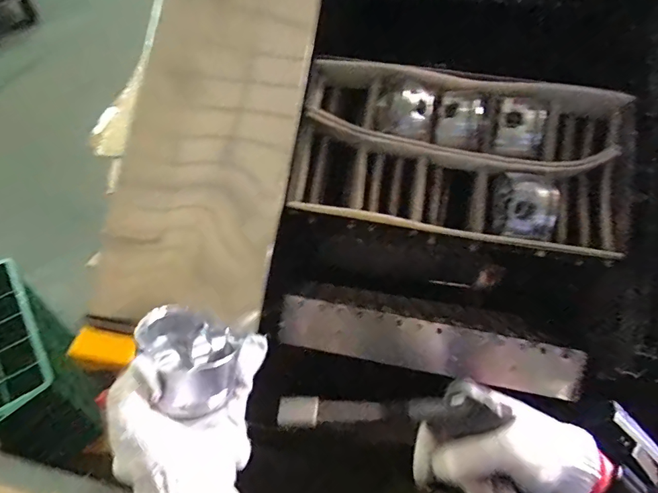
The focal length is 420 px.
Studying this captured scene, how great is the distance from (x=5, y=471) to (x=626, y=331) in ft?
2.543

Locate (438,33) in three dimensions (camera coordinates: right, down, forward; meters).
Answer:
(0.185, -0.360, 0.709)

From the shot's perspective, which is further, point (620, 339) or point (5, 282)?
point (5, 282)

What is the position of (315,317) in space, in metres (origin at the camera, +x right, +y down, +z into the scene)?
(-0.021, 0.103, 0.619)

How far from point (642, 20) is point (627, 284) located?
0.340 metres

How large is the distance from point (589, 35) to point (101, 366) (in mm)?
821

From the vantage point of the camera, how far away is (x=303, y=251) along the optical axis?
3.494 ft

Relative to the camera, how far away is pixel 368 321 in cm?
61.6

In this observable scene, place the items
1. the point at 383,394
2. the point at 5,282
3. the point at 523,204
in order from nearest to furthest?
the point at 523,204 → the point at 383,394 → the point at 5,282

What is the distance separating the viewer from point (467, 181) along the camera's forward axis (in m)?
0.595

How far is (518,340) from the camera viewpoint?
1.997ft

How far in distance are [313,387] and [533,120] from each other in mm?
464

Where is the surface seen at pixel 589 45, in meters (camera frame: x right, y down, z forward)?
(0.412, -0.319, 0.668)

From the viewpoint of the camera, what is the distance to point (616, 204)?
518 mm

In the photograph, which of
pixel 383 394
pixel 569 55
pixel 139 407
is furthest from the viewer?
pixel 569 55

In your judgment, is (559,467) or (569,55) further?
(569,55)

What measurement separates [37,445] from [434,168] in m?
1.130

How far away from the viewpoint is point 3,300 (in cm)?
119.2

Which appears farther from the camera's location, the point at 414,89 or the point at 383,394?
the point at 383,394

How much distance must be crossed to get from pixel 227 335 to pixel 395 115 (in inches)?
14.62

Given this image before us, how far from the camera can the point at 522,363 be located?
23.81 inches

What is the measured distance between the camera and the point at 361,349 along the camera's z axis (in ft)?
2.023

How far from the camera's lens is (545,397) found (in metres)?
0.596
